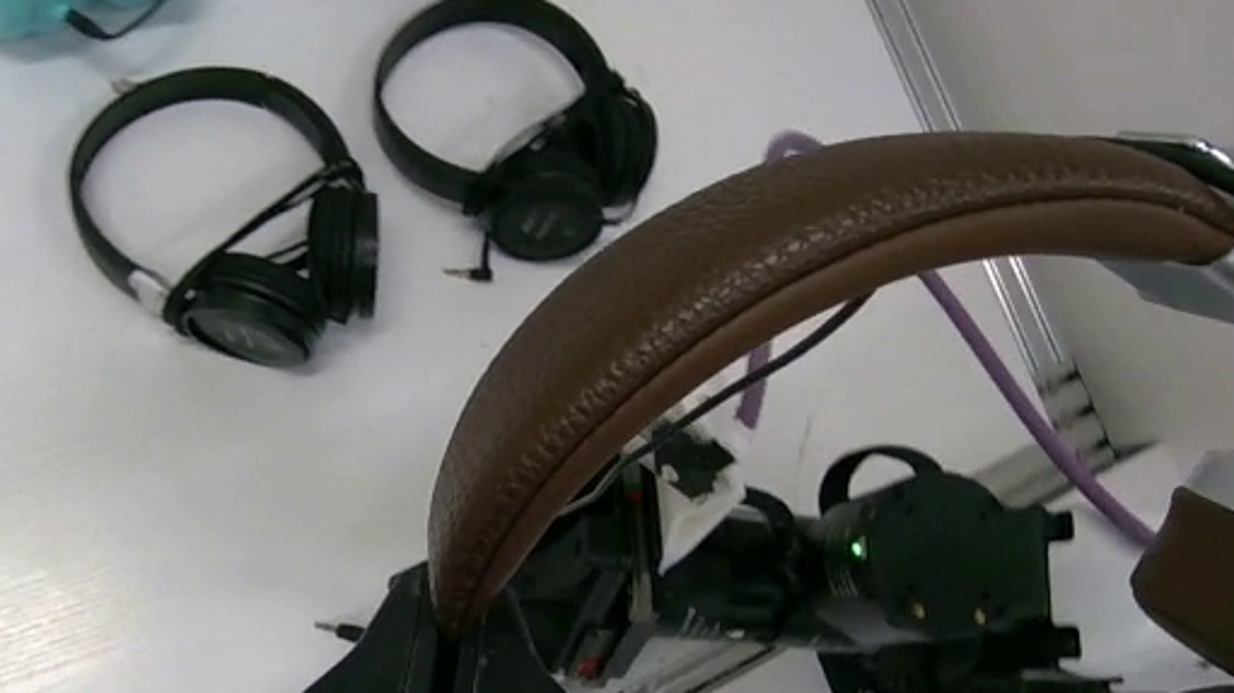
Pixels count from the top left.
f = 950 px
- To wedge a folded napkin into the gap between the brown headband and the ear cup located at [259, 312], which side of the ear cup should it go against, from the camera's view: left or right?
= right
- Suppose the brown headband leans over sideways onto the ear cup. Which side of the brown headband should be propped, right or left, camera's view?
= left
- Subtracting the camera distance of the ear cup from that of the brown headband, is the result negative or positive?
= negative
